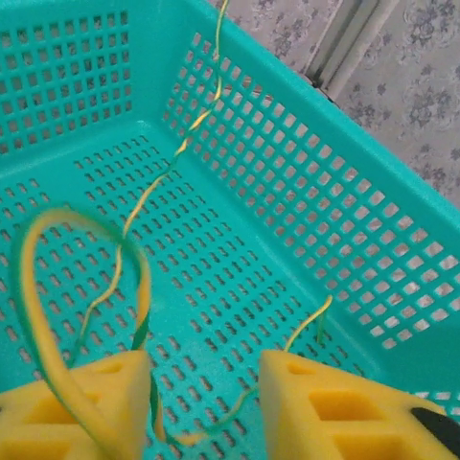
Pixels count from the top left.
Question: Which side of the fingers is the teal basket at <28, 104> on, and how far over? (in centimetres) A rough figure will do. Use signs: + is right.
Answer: -12

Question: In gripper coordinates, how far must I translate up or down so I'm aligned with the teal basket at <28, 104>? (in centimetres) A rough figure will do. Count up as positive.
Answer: 4

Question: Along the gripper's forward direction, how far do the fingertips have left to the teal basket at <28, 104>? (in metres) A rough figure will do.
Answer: 0.20

